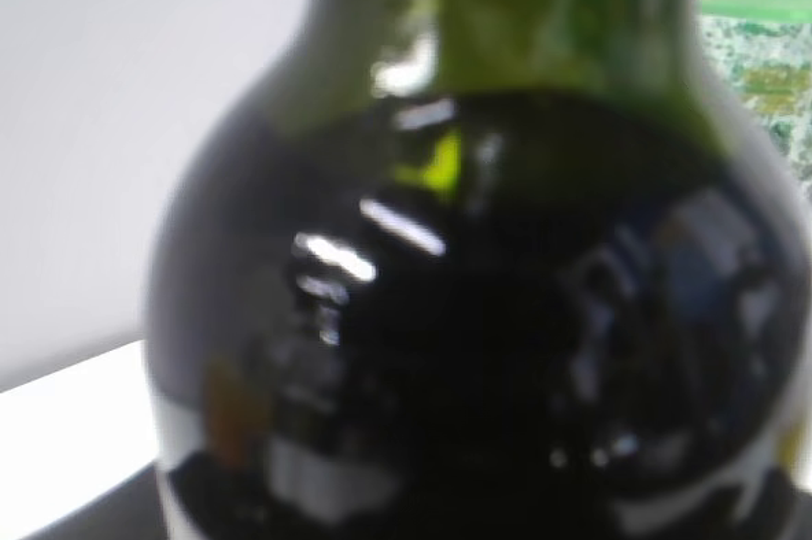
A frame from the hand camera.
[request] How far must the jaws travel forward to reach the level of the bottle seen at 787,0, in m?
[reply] 0.056 m
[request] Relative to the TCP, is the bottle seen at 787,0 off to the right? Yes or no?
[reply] yes
